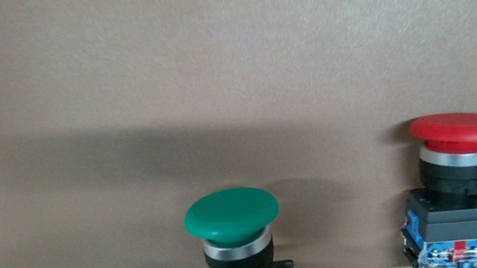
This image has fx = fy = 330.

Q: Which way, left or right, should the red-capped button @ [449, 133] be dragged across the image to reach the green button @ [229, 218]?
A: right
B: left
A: B
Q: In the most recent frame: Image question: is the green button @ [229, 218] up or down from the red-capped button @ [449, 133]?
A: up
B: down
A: B
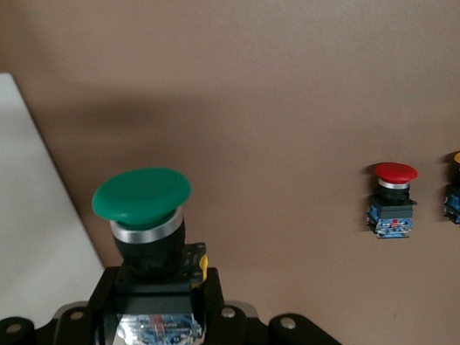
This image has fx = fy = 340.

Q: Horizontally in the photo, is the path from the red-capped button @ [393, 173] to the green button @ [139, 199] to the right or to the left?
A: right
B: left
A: B
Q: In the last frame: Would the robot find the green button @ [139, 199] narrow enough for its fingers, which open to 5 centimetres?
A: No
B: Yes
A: B
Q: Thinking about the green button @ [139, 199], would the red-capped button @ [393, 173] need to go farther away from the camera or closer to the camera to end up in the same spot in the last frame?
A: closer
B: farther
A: A
